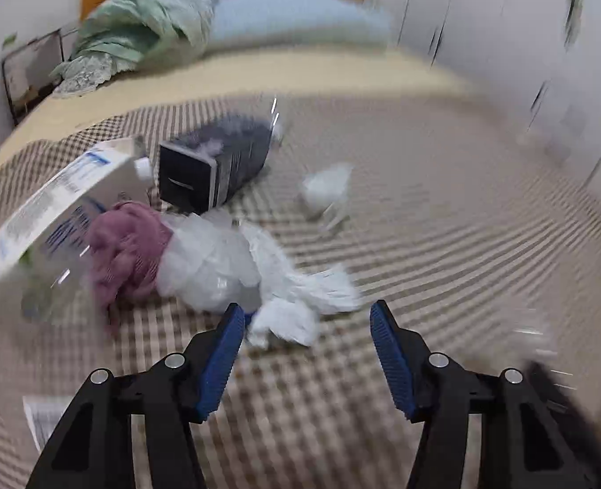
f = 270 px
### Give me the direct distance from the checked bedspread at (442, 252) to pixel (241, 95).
Approx. 17.6 inches.

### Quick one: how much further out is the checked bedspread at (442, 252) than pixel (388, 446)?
Approx. 4.7 inches.

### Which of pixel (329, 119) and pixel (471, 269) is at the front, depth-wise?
Pixel (471, 269).

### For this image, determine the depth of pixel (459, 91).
Approx. 25.7 inches.

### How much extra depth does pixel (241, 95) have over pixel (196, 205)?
Approx. 9.1 inches.

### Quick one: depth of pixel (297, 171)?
Approx. 12.1 inches.

